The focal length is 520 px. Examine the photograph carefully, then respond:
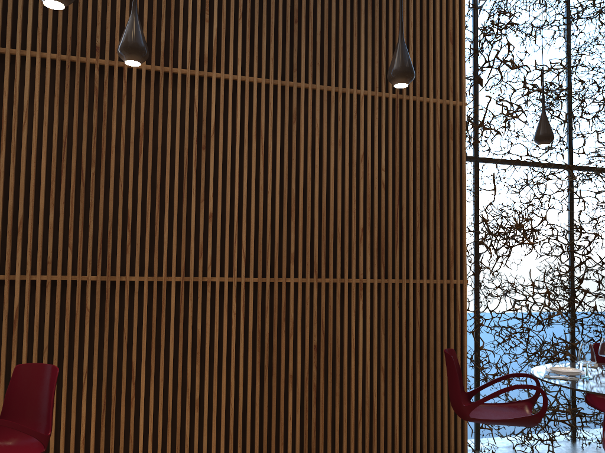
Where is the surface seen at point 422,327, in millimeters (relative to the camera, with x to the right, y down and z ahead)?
(1236, 902, 5413)

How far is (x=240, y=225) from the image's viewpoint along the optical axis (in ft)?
16.2

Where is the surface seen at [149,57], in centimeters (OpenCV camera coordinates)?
(-141, -168, 480)

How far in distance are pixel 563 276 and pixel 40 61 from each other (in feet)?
19.1

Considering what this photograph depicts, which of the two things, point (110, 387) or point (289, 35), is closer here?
point (110, 387)

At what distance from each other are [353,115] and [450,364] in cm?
260

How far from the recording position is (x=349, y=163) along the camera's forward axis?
529 centimetres

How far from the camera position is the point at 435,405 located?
541 cm

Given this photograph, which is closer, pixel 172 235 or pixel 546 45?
pixel 172 235

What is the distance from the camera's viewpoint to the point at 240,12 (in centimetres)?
501

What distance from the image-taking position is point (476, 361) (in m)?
6.01

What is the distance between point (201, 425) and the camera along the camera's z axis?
475 centimetres

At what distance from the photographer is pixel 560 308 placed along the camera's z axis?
5935 millimetres

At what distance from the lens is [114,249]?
4626mm

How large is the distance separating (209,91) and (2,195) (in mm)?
2007

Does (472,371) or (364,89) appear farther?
(472,371)

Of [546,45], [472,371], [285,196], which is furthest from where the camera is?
[546,45]

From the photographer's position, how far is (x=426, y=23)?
18.5 ft

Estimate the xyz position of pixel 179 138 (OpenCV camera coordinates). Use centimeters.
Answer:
(-113, -94, 479)

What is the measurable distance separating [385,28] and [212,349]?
3.68 m

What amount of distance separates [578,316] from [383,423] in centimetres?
305

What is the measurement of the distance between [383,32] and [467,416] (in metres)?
3.85

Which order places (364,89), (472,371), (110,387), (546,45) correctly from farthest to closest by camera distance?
1. (546,45)
2. (472,371)
3. (364,89)
4. (110,387)
